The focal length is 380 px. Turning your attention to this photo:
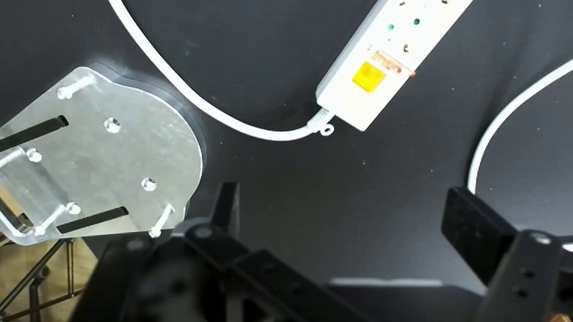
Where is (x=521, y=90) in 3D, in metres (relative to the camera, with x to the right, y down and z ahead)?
(0.201, -0.061, 0.337)

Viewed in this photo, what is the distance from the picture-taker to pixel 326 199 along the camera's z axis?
408mm

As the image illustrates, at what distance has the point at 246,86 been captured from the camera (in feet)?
1.16

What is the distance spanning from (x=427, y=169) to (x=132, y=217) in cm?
31.3

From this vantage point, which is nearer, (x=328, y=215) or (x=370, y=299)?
(x=370, y=299)

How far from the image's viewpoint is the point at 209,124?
1.233ft

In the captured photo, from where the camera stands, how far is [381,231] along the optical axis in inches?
16.66

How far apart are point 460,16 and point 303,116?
0.15 m

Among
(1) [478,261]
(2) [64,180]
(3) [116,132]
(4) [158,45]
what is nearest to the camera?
(1) [478,261]

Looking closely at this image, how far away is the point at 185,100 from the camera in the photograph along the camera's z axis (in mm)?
365

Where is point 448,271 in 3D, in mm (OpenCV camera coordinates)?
(182, 124, 443)

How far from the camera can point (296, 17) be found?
320 millimetres

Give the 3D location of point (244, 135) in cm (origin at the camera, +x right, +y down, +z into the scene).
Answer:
(-4.2, -2.5, 37.8)

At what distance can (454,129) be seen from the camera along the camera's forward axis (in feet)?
1.18

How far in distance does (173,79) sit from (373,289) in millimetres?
299

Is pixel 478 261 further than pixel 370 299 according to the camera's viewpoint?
Yes

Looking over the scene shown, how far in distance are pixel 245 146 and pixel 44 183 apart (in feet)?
0.73

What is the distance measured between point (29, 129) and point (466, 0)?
405mm

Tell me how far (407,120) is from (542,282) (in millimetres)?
281

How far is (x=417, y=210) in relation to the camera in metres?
0.41

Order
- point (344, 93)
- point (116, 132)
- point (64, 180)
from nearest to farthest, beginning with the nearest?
point (344, 93) → point (116, 132) → point (64, 180)

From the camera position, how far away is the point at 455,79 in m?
0.34
